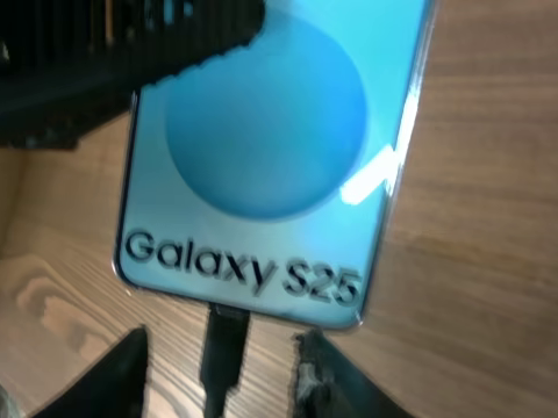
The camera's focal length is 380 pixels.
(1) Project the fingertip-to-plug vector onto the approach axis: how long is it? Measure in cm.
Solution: 1.1
